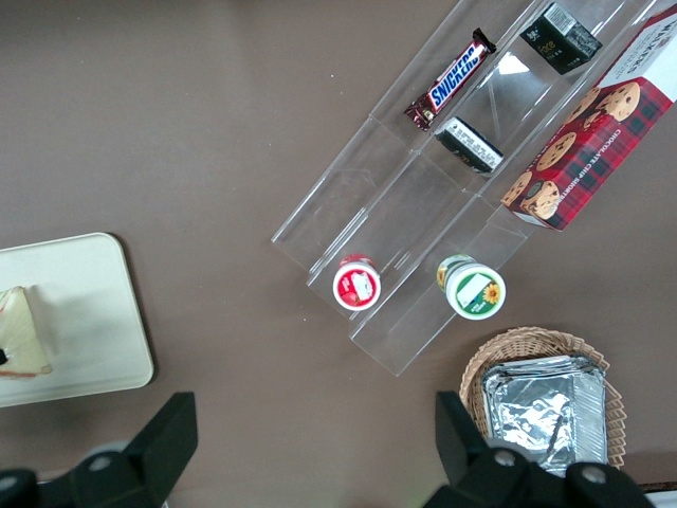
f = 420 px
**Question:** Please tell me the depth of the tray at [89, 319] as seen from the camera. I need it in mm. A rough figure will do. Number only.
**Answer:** 665

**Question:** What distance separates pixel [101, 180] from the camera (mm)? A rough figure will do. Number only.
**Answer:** 622

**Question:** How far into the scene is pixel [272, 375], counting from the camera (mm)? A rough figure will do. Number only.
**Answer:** 669

